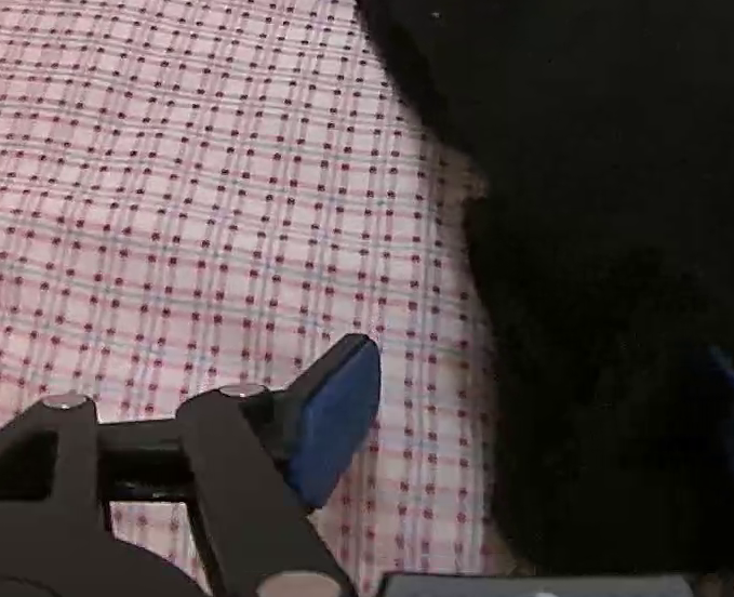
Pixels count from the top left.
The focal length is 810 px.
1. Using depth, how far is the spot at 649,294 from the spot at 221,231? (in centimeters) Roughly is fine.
It's about 11 cm.
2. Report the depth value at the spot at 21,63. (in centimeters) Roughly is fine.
Its depth is about 25 cm.
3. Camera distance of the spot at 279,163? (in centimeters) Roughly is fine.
Estimated at 22 cm.
